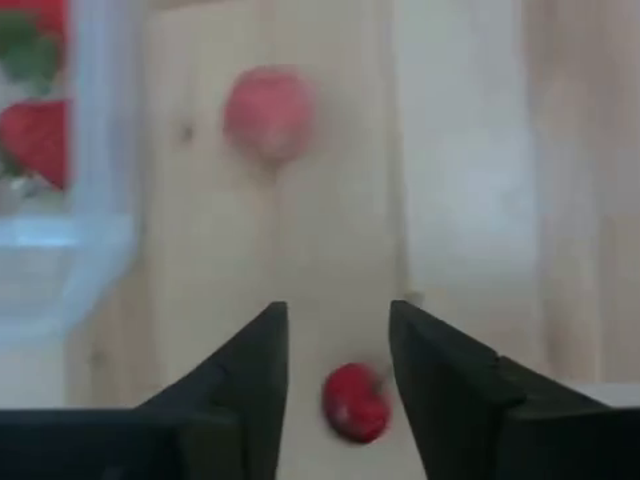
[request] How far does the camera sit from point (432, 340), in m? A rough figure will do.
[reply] Approx. 0.08 m
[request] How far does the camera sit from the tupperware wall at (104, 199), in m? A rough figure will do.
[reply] Approx. 0.16 m
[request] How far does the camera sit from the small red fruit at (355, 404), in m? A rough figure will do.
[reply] Approx. 0.14 m
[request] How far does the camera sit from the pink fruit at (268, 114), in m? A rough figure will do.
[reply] Approx. 0.14 m
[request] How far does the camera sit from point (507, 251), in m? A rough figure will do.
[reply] Approx. 0.15 m
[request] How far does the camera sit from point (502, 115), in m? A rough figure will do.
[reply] Approx. 0.15 m
